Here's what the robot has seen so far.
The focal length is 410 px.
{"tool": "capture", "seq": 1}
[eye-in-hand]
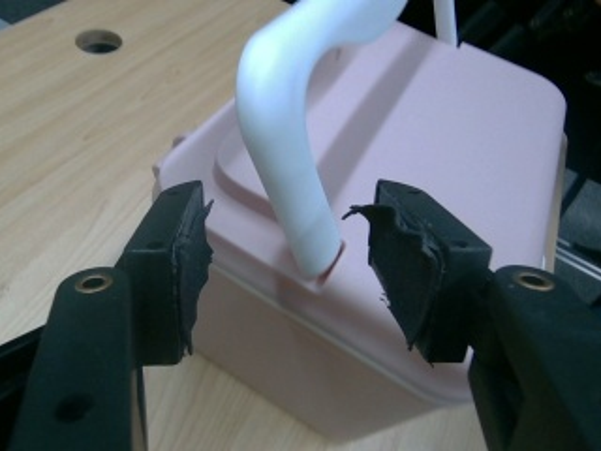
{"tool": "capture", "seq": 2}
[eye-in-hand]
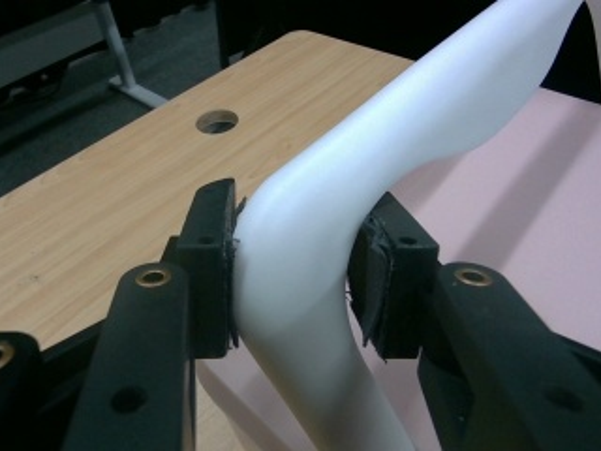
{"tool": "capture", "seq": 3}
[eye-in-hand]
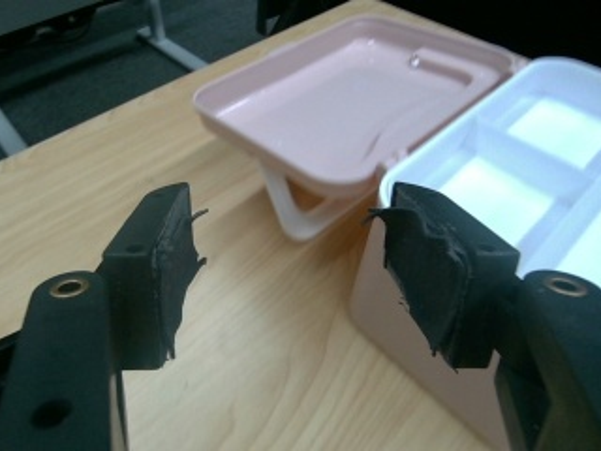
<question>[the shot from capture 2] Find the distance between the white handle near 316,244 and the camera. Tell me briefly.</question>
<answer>Roughly 8.8 centimeters.</answer>
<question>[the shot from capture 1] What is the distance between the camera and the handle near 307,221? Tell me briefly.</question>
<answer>Depth: 13.3 centimeters.</answer>
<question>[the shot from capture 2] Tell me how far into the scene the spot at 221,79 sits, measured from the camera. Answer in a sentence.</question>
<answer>That's 53.7 centimeters.</answer>
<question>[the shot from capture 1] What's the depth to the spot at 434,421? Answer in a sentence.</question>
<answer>The camera is 27.7 centimeters from the spot at 434,421.</answer>
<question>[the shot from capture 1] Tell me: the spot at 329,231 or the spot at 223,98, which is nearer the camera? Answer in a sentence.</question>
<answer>The nearer one is the spot at 329,231.</answer>
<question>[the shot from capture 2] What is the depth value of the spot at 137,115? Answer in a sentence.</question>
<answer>I'd say 166.5 centimeters.</answer>
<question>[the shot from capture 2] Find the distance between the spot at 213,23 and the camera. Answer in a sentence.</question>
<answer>It's about 226.4 centimeters away.</answer>
